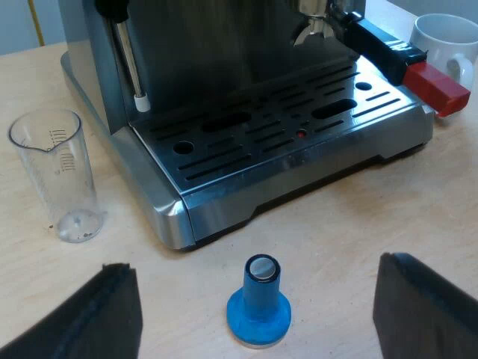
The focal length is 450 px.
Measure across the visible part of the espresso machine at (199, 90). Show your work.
Real size: about 27.2 cm
Edge pixels: (99, 136), (363, 17)
Apparent size = sqrt((363 - 99)^2 + (136 - 17)^2) = 290 px
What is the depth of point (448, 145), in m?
0.526
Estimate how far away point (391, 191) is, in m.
0.468
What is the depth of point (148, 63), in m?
0.413
